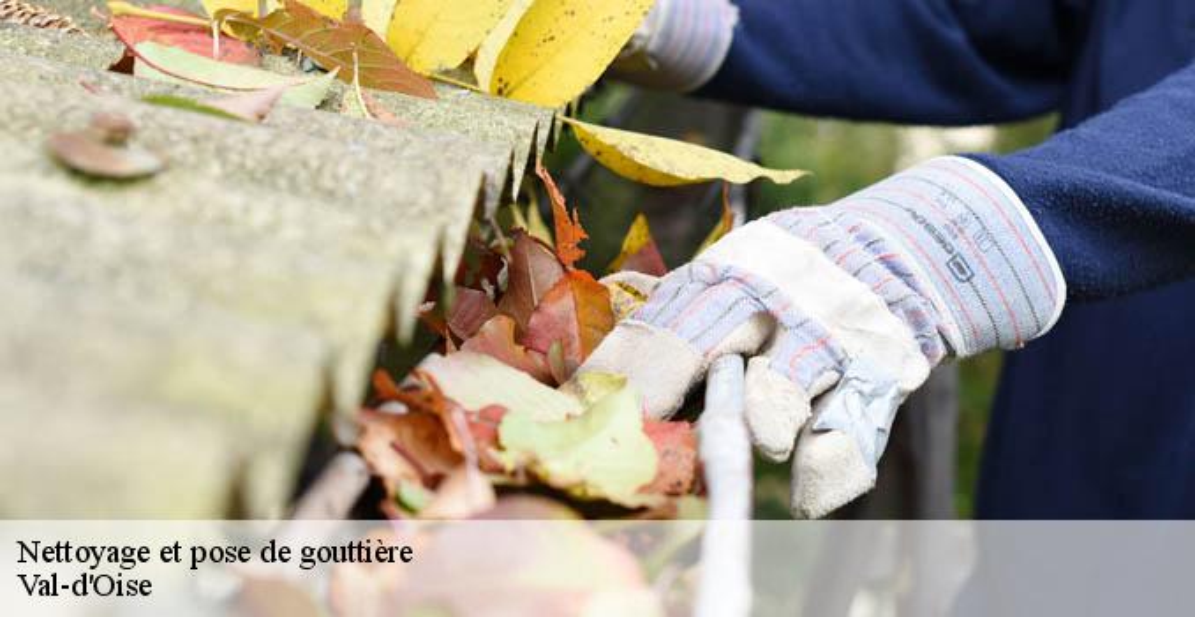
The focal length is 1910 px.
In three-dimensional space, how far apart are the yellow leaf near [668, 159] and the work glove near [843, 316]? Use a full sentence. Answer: The distance of the yellow leaf near [668, 159] from the work glove near [843, 316] is about 12 cm.
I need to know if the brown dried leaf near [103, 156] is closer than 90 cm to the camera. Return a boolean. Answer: true
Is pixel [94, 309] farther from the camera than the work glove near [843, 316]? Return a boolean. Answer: false
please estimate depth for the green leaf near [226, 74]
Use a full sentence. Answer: The camera is separated from the green leaf near [226, 74] by 86 cm.
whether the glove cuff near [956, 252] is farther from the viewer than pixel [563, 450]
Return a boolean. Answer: true
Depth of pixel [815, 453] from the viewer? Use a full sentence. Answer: The camera is separated from pixel [815, 453] by 83 cm.
